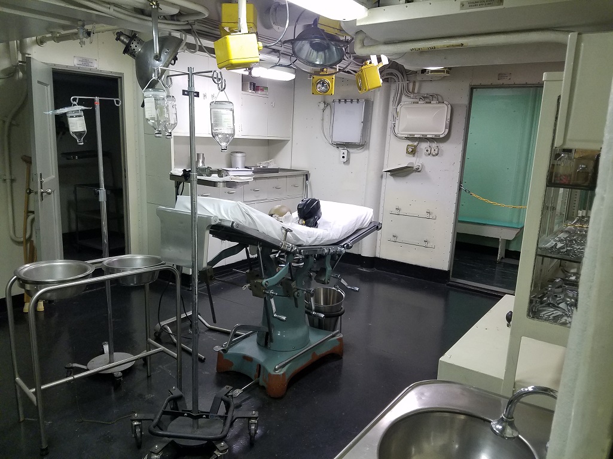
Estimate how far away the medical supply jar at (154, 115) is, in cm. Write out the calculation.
Edge pixels: (156, 88), (156, 136)
Real size ≈ 18.5 cm
Size in pixels = 136 - 88 = 48 px
Focal length ≈ 460 px
Distance = focal length × real size / size in pixels = 460 × 18.5 / 48 = 177.3 cm
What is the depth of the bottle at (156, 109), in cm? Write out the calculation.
Edge pixels: (156, 88), (156, 136)
Real size ≈ 18.5 cm
Size in pixels = 136 - 88 = 48 px
Distance = focal length × real size / size in pixels = 460 × 18.5 / 48 = 177.3 cm
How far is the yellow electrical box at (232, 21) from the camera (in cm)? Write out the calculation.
Edge pixels: (220, 20), (257, 20)
Real size ≈ 19.5 cm
Size in pixels = 257 - 220 = 37 px
Distance = focal length × real size / size in pixels = 460 × 19.5 / 37 = 242.4 cm
